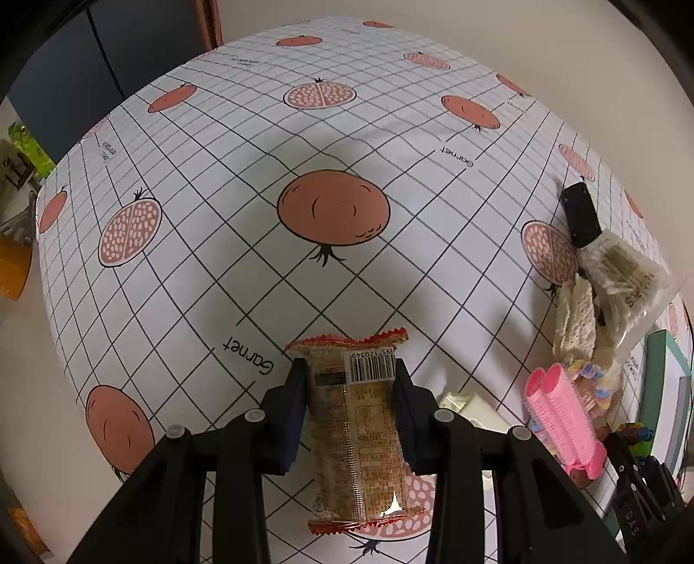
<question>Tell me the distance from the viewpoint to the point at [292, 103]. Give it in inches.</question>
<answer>roughly 7.8 inches</answer>
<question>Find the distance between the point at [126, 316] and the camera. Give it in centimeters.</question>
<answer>roughly 13.2 centimeters</answer>
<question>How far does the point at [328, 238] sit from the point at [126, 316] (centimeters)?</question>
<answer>roughly 14.5 centimeters</answer>
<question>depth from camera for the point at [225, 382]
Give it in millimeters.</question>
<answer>roughly 127 millimeters</answer>
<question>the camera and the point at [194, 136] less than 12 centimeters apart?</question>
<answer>nope</answer>
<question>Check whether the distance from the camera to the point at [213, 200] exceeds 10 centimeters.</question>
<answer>yep</answer>
